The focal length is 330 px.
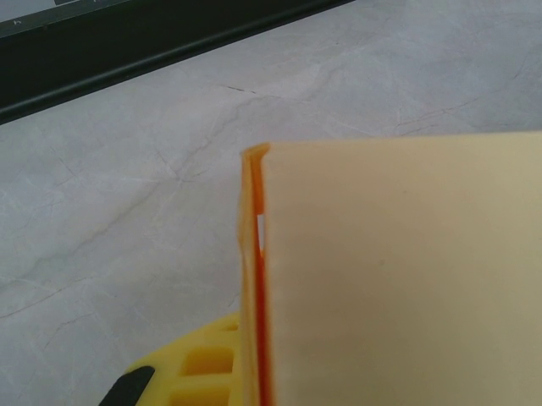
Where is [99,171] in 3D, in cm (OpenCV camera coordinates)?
(-8.4, -1.7, 16.7)

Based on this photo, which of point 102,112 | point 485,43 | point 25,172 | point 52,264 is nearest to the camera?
point 52,264

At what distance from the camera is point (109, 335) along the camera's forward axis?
0.417 feet

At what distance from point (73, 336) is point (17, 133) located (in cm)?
12.3

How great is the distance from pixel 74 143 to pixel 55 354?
0.107m

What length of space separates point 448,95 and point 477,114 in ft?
0.063

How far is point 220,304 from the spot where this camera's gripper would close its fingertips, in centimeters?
4.4

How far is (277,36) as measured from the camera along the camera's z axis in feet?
0.721

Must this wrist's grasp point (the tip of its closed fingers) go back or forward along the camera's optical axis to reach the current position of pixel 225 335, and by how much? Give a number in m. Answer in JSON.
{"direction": "back", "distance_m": 0.018}

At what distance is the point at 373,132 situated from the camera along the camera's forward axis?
6.91 inches

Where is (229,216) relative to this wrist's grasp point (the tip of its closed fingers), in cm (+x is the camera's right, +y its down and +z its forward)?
(-1.8, -3.0, 5.9)

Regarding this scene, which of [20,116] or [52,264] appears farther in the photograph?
[20,116]

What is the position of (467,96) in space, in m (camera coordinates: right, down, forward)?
(0.114, -0.061, 0.187)

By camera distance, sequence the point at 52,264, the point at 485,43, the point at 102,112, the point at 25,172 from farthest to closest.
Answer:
the point at 485,43 > the point at 102,112 > the point at 25,172 > the point at 52,264

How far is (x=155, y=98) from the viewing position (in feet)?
0.632

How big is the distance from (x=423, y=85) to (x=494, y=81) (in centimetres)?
4.3

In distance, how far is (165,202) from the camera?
157 mm

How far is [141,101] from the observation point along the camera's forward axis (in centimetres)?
19.2

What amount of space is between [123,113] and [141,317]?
4.57 inches

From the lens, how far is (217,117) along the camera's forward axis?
0.184m

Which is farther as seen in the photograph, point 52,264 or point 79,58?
point 79,58

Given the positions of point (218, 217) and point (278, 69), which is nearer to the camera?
point (218, 217)

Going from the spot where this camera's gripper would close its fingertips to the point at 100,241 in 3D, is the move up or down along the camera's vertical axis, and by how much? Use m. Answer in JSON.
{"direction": "up", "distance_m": 0.018}

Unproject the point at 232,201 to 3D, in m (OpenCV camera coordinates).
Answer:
(-0.016, -0.001, 0.156)

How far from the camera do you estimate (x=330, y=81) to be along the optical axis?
196mm

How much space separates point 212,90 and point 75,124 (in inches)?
3.10

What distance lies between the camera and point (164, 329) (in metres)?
0.128
